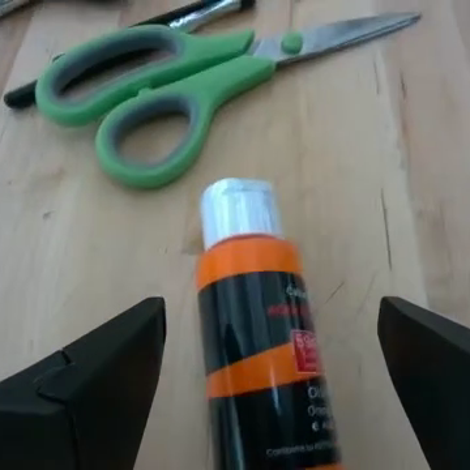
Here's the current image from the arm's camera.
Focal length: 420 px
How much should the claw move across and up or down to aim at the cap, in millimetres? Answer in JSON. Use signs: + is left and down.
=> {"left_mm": 9, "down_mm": -18}
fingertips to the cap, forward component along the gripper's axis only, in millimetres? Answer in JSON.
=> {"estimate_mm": 30}
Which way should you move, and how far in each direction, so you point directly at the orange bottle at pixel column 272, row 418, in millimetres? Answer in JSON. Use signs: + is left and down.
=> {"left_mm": 1, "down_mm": 19}
